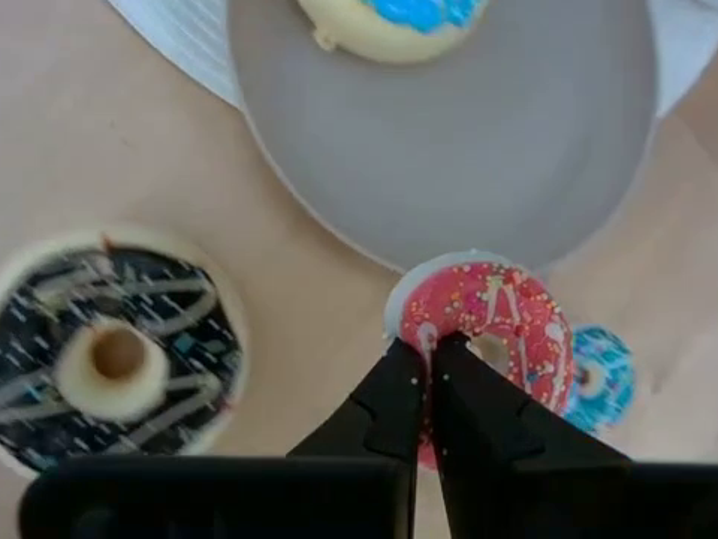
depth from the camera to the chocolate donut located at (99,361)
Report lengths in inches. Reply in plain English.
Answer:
Roughly 6.1 inches.
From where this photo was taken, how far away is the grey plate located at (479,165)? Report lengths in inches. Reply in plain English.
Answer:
8.3 inches.
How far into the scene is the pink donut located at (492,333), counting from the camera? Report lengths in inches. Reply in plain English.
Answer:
Roughly 4.1 inches from the viewpoint.
